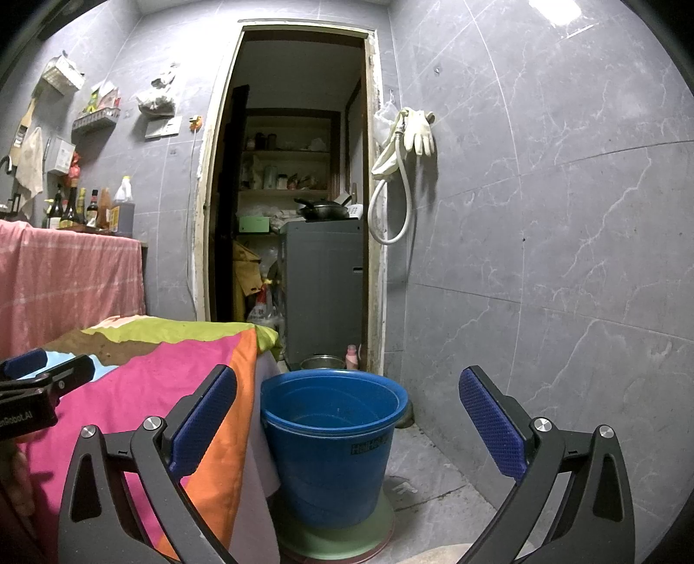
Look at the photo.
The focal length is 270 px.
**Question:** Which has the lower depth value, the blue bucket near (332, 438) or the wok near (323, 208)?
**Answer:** The blue bucket

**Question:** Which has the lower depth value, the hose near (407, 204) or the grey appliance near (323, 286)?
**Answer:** The hose

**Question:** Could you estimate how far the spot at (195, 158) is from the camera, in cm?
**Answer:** 83.6 cm

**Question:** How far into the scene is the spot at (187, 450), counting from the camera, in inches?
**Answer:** 2.5 in

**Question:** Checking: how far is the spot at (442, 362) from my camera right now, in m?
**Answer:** 0.810 m

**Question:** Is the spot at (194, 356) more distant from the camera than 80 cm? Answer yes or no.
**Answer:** No

